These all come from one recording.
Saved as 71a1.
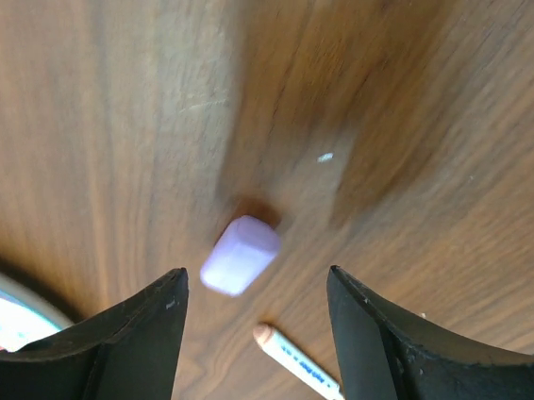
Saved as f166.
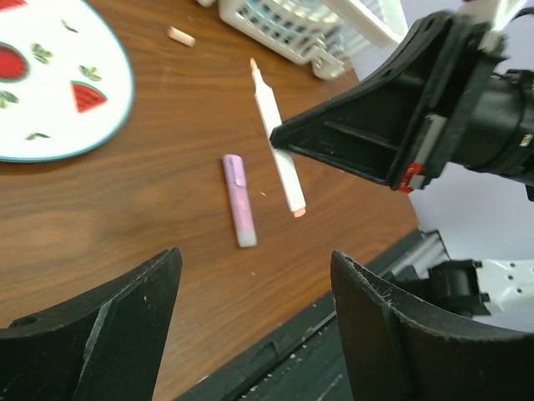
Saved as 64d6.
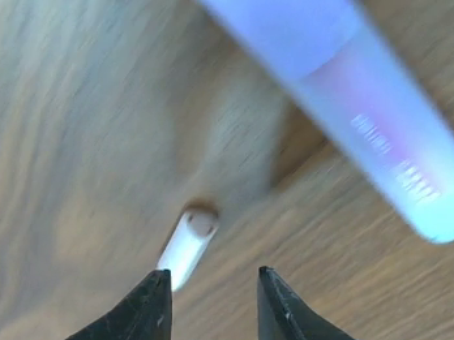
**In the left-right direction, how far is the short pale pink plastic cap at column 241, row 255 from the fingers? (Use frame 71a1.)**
6 mm left

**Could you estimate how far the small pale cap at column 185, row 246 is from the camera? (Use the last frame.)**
173 mm

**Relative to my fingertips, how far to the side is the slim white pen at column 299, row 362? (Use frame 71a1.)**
27 mm right

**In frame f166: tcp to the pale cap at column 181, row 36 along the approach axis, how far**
365 mm

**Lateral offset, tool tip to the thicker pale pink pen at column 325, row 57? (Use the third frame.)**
24 mm right

